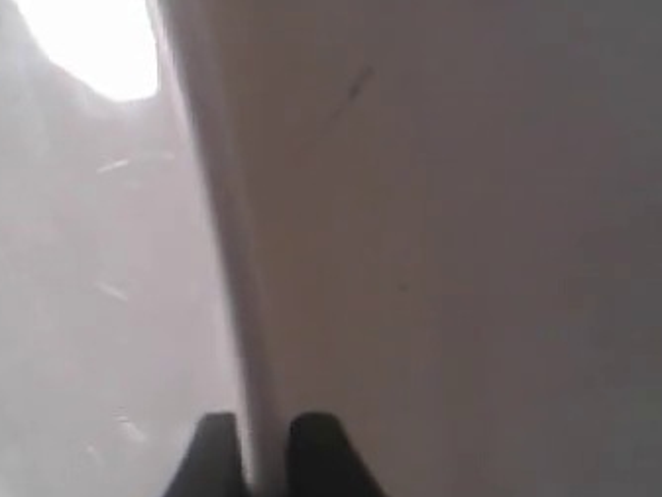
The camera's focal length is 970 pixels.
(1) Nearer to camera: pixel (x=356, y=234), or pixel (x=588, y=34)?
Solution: pixel (x=588, y=34)
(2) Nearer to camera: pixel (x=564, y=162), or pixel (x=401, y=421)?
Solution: pixel (x=564, y=162)
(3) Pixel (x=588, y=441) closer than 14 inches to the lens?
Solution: Yes
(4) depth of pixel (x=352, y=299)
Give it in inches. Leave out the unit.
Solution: 7.2
